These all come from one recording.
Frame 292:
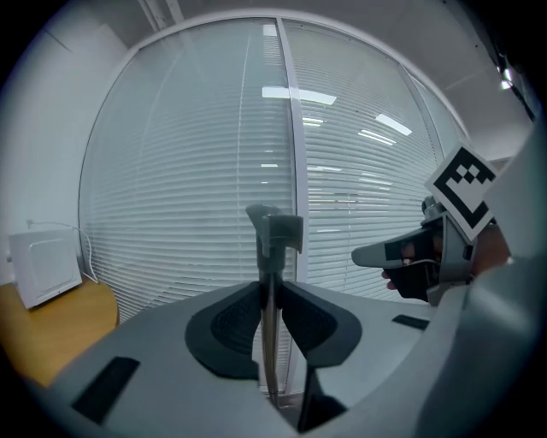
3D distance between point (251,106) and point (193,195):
32 cm.
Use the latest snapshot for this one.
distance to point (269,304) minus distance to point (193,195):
-23 cm.
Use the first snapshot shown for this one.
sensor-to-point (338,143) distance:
35 cm.
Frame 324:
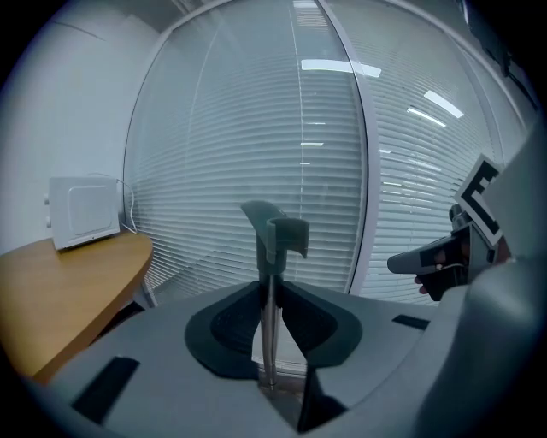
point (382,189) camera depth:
26 cm.
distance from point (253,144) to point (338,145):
22 cm.
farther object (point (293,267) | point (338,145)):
Point (293,267).
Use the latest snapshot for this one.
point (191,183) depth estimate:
37 cm.
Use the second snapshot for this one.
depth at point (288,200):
32 cm.
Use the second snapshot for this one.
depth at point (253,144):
31 cm.
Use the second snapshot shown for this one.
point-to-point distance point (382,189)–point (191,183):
55 cm.
